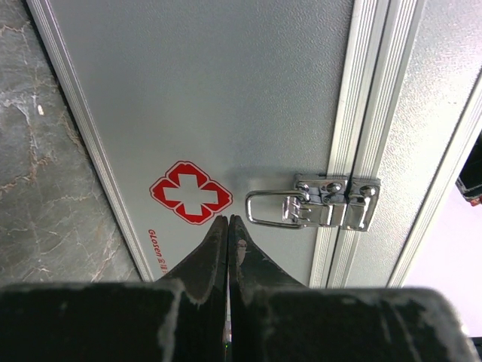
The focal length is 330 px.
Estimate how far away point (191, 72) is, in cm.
11.8
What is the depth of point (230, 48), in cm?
11.0
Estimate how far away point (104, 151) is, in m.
0.150
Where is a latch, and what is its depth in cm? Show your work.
Location: (327, 201)
Edge pixels: (246, 199), (375, 205)
Size in the image = √((375 − 246)² + (205 − 199)²) = 129 px
Actual size ≈ 5.5 cm
Distance = focal length × actual size / size in the image = 330 × 5.5 / 129 = 14.1 cm
